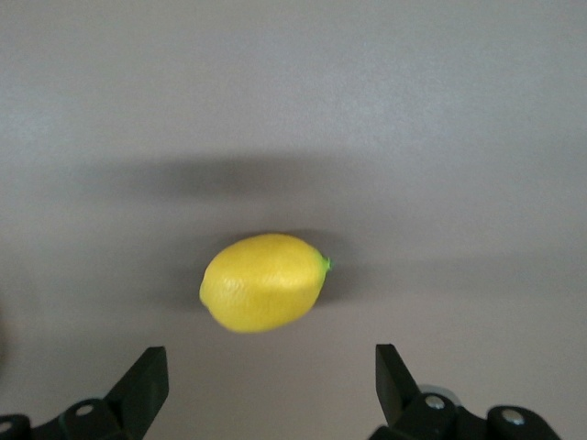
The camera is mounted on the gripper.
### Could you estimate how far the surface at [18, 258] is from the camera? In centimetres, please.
About 28.7 centimetres.

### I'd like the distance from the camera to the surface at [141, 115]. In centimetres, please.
The camera is 25.7 centimetres from the surface at [141, 115].

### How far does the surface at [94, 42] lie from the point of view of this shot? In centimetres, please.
About 24.7 centimetres.

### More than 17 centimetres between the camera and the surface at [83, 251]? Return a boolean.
true

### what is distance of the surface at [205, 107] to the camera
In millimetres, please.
254 millimetres, roughly.

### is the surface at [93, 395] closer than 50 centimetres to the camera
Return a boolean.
true

